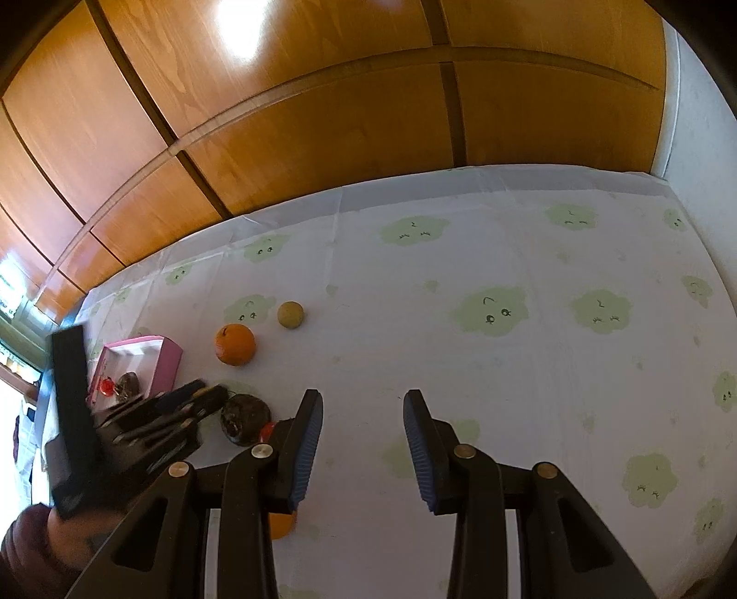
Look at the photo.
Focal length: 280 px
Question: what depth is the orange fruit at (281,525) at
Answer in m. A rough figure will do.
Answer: Roughly 0.15 m.

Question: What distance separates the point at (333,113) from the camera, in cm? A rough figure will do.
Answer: Roughly 28 cm.

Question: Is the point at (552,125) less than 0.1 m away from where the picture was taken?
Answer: Nope.

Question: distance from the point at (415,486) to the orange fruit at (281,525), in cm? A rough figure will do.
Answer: Roughly 9 cm.

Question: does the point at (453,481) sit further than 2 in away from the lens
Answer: Yep.

